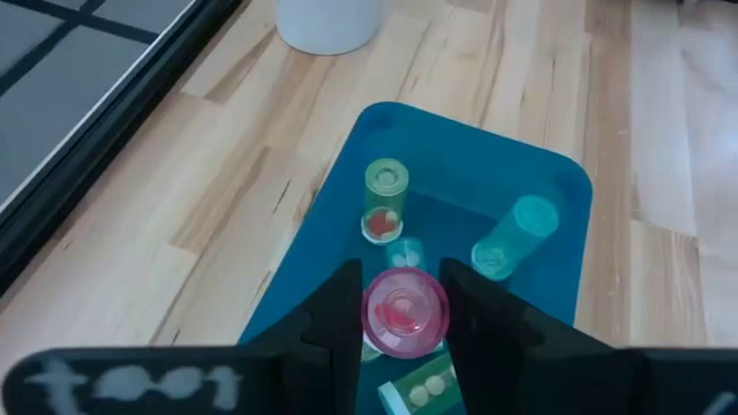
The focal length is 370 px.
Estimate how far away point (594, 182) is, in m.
0.269
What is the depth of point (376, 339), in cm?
9.2
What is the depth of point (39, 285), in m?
0.221
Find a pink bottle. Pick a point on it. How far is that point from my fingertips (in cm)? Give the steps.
Where the fingertips would meet: pixel (406, 276), depth ≈ 11.0 cm
Pink bottle: pixel (406, 301), depth ≈ 9.4 cm
Forward = object depth - fingertip depth = 9.4 - 11.0 = -1.6 cm
Right of the fingertips ≈ -0.1 cm
Down from the fingertips ≈ 0.4 cm
Total distance = √(forward² + right² + down²) = √((-1.6)² + (-0.1)² + 0.4²) = 1.7 cm
